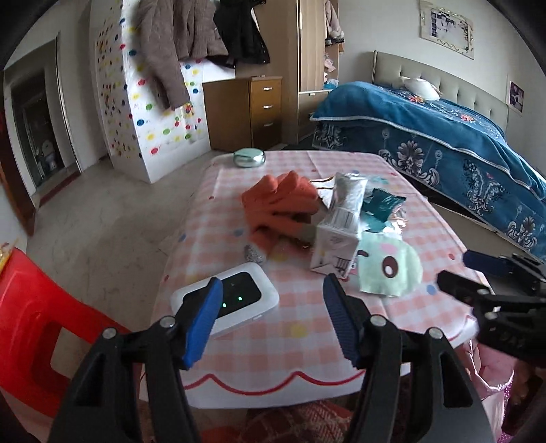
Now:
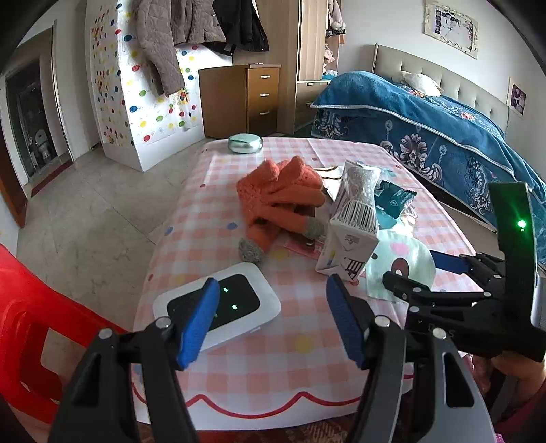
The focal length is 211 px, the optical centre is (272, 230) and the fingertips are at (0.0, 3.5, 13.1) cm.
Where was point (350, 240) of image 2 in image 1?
[334, 240]
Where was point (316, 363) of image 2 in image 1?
[310, 347]
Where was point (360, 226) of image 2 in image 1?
[343, 229]
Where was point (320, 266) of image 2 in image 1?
[314, 265]
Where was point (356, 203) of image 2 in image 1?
[340, 209]
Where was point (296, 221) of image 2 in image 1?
[293, 227]
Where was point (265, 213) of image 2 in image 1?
[266, 221]
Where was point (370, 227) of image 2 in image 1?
[352, 229]
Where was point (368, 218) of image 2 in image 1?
[350, 221]
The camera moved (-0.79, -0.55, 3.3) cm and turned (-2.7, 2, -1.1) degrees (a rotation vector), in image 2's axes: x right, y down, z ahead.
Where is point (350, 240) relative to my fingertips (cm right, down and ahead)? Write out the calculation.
Match in image 1: (334, 240)
Lens distortion: small
With the camera's turn undone = (334, 240) rotated by (2.7, -2, 1.1) degrees = (326, 231)
Parallax in x = 326 - 350 = -24 px
Pixels from centre = 326 - 272 = 54 px
Depth = (focal length * move right - pixels from centre * move ahead) / parallax = (211 * (-0.79) - 54 * 3.3) / (-24) = (-166.69 - 178.2) / (-24) = -344.89 / (-24) = 14.4 cm
Right of the camera ~ 5.6 cm
Down from the camera ~ 0.7 cm
Offset = (right, down, depth) - fingertips = (5.6, 0.7, 14.4) - (0.0, 3.5, 13.1) = (5.6, -2.8, 1.3) cm
Between the fingers? no
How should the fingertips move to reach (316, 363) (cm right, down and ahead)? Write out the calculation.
Match in image 1: (310, 347)
Lens distortion: too large to triangulate
Depth by eye ~ 12.9 cm
Right of the camera ~ 3.2 cm
Down from the camera ~ 9.7 cm
Offset = (right, down, depth) - fingertips = (3.2, 9.7, 12.9) - (0.0, 3.5, 13.1) = (3.2, 6.2, -0.2) cm
Between the fingers? no
